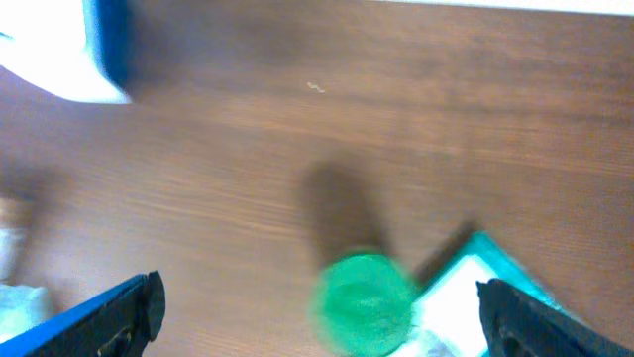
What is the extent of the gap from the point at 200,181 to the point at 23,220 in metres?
0.205

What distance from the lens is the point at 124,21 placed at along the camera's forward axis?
0.341 m

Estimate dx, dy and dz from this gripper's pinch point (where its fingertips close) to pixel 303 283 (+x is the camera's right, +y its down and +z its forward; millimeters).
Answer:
(-10, 62, 201)

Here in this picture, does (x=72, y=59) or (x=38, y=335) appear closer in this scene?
(x=38, y=335)

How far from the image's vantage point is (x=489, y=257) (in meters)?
0.265

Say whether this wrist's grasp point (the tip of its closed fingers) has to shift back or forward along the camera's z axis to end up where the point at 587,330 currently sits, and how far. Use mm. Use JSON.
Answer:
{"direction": "back", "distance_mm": 31}

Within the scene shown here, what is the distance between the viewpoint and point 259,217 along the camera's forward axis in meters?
0.309

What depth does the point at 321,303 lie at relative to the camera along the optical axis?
21.0cm

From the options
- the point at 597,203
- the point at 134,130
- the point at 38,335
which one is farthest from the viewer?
the point at 134,130

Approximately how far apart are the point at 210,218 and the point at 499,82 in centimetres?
30.4

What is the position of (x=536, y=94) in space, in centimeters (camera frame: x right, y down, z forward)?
(20.3, -7.5, 29.1)

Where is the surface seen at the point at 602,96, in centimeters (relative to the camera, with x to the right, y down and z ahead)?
(25.7, -7.2, 28.3)

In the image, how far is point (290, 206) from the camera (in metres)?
0.307

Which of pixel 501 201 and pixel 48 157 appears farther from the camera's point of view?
pixel 48 157

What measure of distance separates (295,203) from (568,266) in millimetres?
240

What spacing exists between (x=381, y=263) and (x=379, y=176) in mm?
109

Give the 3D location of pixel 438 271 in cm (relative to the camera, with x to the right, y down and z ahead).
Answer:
(10.9, 8.2, 28.1)

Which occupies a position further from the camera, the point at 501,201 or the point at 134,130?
the point at 134,130

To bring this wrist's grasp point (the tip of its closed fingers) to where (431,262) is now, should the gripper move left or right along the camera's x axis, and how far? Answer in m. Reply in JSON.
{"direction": "right", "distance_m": 0.104}

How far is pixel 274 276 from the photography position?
300 millimetres

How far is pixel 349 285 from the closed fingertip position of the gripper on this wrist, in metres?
0.121

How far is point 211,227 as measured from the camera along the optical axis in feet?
1.031

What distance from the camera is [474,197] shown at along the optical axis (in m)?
0.286

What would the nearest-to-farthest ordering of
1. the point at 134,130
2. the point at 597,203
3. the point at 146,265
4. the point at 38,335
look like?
the point at 38,335, the point at 597,203, the point at 146,265, the point at 134,130

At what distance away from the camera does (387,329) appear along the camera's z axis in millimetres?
200

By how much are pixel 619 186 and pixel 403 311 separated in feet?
0.752

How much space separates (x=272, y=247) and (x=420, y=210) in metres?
0.140
